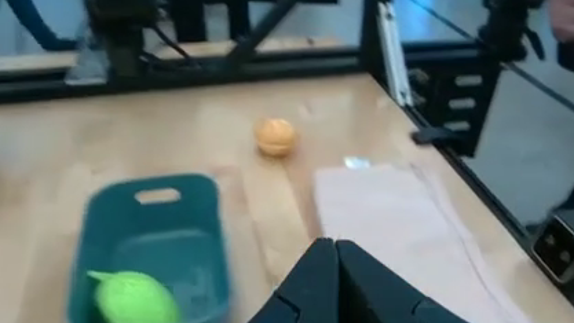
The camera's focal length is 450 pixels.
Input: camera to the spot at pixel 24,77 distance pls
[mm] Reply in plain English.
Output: The z-distance from the camera to the spot at pixel 24,77 is 657 millimeters.
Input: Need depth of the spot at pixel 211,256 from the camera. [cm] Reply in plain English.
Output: In camera coordinates, the spot at pixel 211,256 has a depth of 38.1 centimeters.
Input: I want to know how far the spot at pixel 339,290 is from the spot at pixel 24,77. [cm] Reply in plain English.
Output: The vector from the spot at pixel 339,290 to the spot at pixel 24,77 has a length of 71.2 centimeters.
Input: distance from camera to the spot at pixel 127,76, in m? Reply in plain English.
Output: The spot at pixel 127,76 lies at roughly 0.645 meters from the camera.
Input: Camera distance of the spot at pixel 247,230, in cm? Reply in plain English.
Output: Seen from the camera, the spot at pixel 247,230 lies at a depth of 41.5 centimeters.
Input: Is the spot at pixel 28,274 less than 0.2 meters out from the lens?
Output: no
